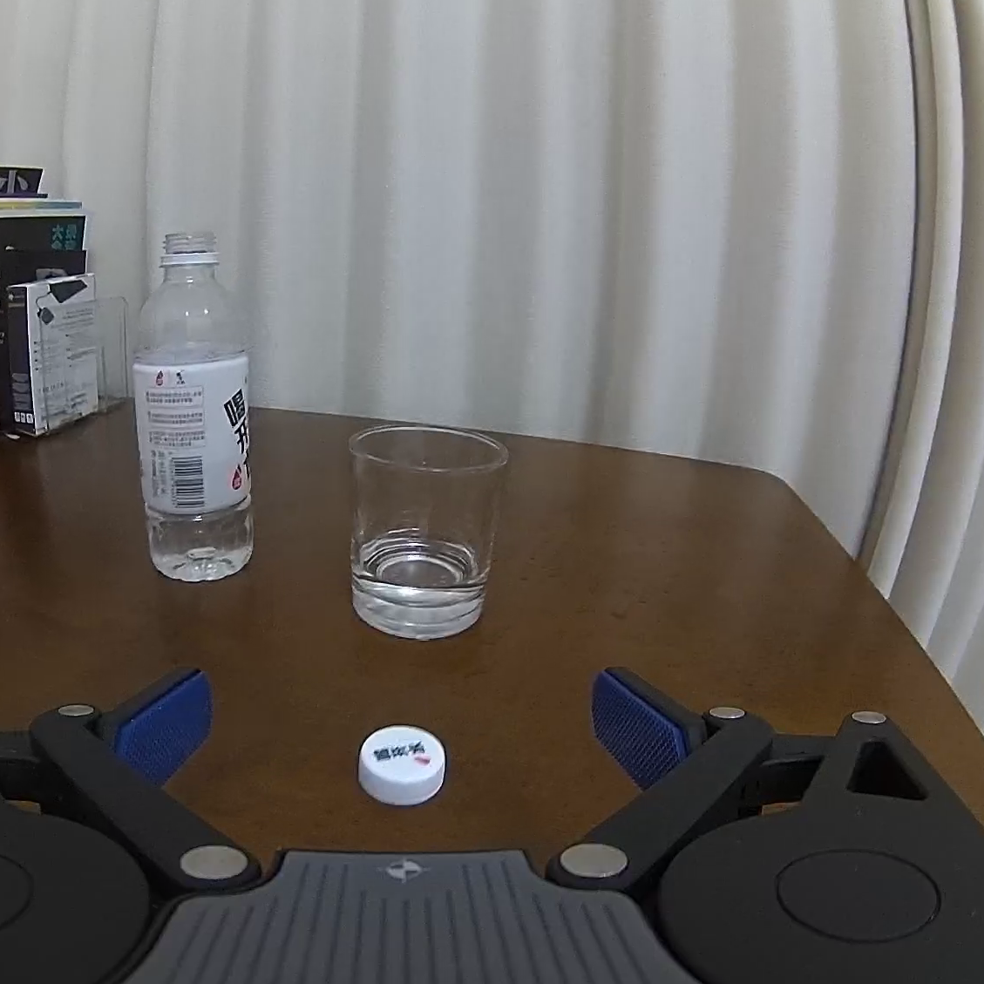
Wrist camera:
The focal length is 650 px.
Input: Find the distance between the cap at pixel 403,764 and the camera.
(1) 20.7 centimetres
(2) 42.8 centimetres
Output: (1)
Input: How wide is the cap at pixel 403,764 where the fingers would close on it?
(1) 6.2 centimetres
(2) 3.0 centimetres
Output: (2)
